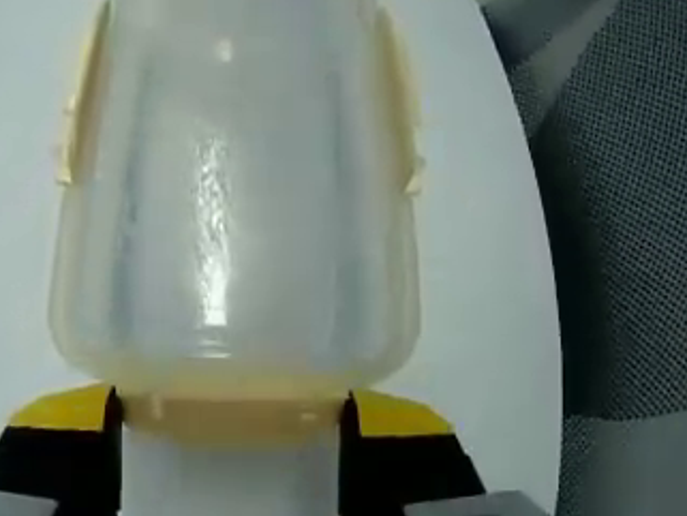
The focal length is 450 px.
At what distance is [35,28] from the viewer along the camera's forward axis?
0.199m

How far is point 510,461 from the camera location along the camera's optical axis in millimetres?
210

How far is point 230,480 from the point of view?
178mm

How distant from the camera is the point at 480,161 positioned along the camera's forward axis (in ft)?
0.800

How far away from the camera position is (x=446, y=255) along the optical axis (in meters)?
0.226

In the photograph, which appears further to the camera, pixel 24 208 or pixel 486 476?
pixel 486 476

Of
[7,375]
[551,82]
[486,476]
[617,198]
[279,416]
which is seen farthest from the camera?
[551,82]

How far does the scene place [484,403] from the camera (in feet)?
0.700

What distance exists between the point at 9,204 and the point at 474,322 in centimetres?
23.8

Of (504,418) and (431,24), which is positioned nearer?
(504,418)

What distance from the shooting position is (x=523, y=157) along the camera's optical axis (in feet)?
0.829

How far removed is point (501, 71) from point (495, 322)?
0.157m

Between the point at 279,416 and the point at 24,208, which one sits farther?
the point at 24,208

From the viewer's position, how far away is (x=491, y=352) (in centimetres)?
22.0

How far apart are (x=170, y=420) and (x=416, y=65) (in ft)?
0.747

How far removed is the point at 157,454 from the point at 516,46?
12.76 inches

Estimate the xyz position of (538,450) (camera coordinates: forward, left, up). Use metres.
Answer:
(0.215, -0.110, -0.106)

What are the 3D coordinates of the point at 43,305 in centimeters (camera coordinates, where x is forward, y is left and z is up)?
(17.3, 13.3, -2.7)

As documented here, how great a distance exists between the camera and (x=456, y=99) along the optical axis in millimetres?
251

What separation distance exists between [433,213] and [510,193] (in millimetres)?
53

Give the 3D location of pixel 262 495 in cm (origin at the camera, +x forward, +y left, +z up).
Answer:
(18.0, 2.9, -10.6)

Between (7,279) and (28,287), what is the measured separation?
13 mm

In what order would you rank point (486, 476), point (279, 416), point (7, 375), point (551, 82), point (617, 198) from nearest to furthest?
point (279, 416), point (7, 375), point (486, 476), point (617, 198), point (551, 82)
